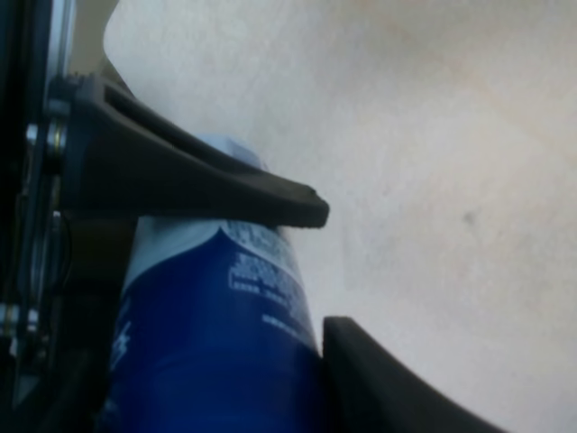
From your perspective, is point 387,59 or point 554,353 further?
point 387,59

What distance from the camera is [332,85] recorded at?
487mm

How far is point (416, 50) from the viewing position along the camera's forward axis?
43.7 centimetres

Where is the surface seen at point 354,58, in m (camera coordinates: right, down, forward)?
(0.052, -0.145, 0.473)

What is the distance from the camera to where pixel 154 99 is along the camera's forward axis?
64.7 cm

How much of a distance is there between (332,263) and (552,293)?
17.6 cm

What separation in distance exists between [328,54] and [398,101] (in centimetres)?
8.9

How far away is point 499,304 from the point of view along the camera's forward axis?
0.378m

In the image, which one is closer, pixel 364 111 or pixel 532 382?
pixel 532 382

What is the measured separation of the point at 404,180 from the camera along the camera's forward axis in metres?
0.434

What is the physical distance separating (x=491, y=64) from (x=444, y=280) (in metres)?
0.158

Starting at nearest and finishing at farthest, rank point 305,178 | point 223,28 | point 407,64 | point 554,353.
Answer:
point 554,353 < point 407,64 < point 305,178 < point 223,28

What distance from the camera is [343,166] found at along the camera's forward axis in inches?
18.57

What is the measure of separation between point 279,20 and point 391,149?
0.186 m

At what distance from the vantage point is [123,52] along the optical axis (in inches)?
27.28

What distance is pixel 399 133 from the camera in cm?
44.0

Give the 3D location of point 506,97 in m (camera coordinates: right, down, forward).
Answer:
(0.148, -0.091, 0.389)
